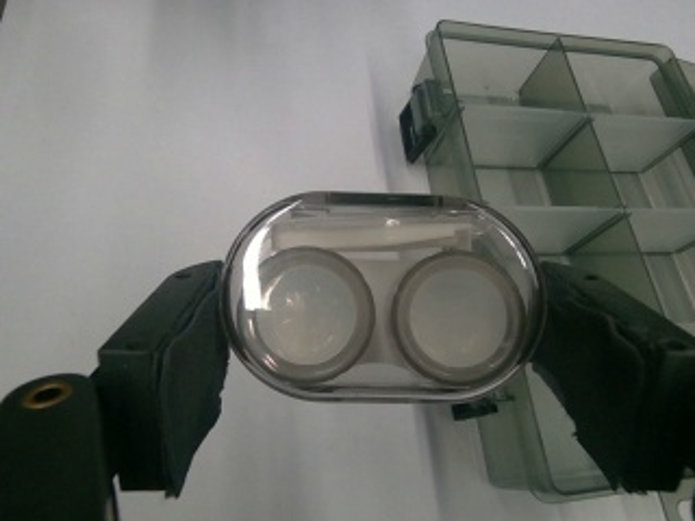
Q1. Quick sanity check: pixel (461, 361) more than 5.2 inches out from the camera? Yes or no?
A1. No.

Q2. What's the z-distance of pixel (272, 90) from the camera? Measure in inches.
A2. 9.0 inches.

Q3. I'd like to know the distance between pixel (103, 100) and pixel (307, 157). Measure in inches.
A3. 3.7 inches.

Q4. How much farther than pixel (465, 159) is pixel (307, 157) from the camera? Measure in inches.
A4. 1.3 inches.

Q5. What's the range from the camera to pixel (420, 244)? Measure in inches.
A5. 3.4 inches.

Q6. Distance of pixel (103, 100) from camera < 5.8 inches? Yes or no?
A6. No.

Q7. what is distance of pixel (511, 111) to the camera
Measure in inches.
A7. 7.8 inches.

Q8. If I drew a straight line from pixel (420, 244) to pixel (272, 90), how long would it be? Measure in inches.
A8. 6.7 inches.

